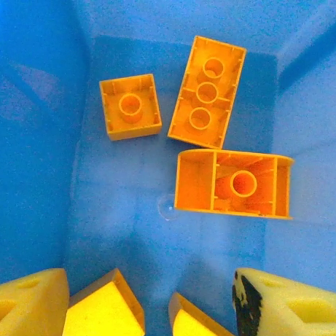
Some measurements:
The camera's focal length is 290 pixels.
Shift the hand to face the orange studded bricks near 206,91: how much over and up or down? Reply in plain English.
Aligning the claw with the orange studded bricks near 206,91 in the gripper's own frame takes 1.3 in to the right and 1.7 in up.

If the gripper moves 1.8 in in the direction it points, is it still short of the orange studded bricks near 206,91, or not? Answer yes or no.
yes

